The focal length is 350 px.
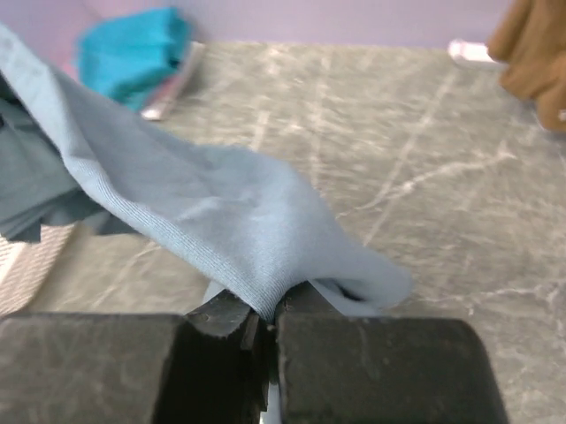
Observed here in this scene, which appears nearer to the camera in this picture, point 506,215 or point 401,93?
point 506,215

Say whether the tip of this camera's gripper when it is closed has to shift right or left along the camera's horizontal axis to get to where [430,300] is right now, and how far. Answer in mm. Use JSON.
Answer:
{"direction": "right", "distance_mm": 181}

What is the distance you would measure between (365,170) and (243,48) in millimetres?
396

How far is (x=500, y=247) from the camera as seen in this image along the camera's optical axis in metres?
0.437

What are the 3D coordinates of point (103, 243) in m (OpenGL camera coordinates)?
(-0.327, -0.058, -0.608)

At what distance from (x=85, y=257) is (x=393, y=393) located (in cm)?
68.8

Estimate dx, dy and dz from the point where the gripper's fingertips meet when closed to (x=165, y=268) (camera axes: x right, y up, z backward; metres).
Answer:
(-0.193, -0.075, -0.404)

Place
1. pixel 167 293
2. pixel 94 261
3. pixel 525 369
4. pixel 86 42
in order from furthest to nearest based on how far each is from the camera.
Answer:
pixel 86 42 → pixel 94 261 → pixel 167 293 → pixel 525 369

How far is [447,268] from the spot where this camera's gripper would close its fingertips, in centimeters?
36.4

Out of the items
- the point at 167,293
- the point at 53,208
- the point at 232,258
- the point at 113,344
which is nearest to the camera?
the point at 113,344

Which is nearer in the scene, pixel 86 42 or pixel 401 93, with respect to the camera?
pixel 401 93

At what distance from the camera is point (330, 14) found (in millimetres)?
606

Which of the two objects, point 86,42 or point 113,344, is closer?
point 113,344

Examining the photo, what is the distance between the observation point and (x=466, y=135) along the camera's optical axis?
0.510 meters

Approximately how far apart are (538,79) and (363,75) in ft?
0.880

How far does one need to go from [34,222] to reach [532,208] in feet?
1.817

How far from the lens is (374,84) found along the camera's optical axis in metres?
0.593

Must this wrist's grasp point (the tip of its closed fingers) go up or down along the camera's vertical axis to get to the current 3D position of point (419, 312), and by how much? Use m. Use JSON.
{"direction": "down", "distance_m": 0.109}

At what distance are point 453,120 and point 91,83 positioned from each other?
652 millimetres

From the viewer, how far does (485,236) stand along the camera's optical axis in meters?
0.447

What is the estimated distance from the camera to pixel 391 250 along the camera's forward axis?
0.472 meters

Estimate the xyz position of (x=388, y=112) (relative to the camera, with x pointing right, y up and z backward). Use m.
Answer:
(0.160, 0.158, -0.562)

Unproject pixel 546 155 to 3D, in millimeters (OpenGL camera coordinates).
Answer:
(349, 75, -469)

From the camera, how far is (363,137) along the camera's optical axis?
1.822 ft

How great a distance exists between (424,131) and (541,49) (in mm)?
172

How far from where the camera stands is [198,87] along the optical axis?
70.6 cm

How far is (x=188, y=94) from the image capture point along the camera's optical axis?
0.705m
